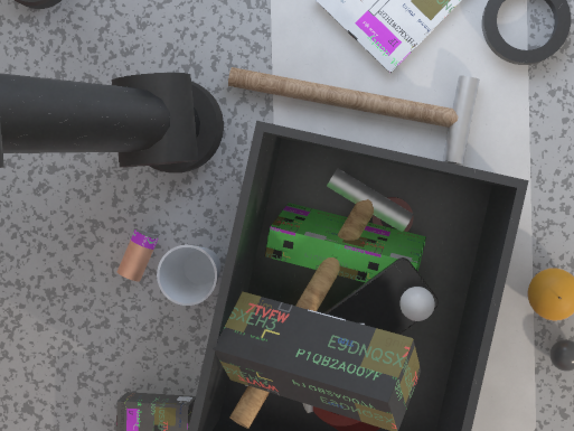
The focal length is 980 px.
<question>What's the as-the-crow-flies distance from the battery at (x=137, y=255) to the point at (x=224, y=376)?
(1) 0.32m (2) 0.19m (3) 0.54m</question>
<answer>(2)</answer>
<question>What's the as-the-crow-flies distance from the hammer at (x=331, y=264) to the point at (x=128, y=194)?
(1) 0.60m (2) 0.31m</question>
<answer>(2)</answer>
<question>What's the as-the-crow-flies distance from the point at (x=405, y=11) to the point at (x=441, y=421)?
(1) 0.29m (2) 0.52m</question>
<answer>(2)</answer>
<question>What's the as-the-crow-flies distance from the point at (x=505, y=177) to the point at (x=492, y=245)?
(1) 0.01m (2) 0.02m (3) 0.12m (4) 0.05m</question>
<answer>(3)</answer>
<question>Camera-to-battery at (x=137, y=255) range?
(1) 1.28m (2) 0.61m</question>
<answer>(1)</answer>
